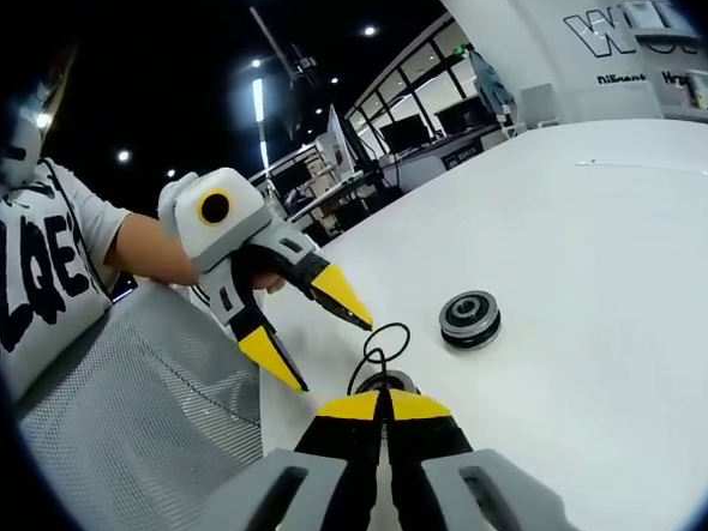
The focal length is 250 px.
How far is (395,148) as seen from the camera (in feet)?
7.850

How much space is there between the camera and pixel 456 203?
16.63 inches

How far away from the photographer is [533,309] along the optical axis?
142 millimetres

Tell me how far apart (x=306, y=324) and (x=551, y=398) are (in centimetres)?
28.1

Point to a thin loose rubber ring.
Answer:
(382, 343)

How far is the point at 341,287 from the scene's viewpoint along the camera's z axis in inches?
6.24

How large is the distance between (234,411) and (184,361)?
0.077m

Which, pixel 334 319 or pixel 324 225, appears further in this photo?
pixel 324 225

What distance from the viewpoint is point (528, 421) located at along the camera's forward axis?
85mm

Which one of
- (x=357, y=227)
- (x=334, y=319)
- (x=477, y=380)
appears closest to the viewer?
(x=477, y=380)

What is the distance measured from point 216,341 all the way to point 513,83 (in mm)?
2736

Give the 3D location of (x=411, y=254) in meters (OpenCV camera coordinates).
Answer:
(0.076, -0.015, 0.333)

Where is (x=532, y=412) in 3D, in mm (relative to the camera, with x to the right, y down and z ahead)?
(87, 74, 87)

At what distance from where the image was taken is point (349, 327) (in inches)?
10.13

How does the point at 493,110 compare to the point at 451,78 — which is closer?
the point at 493,110

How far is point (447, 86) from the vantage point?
2797 mm

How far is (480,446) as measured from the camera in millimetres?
90

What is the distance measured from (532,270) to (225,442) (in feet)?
1.003
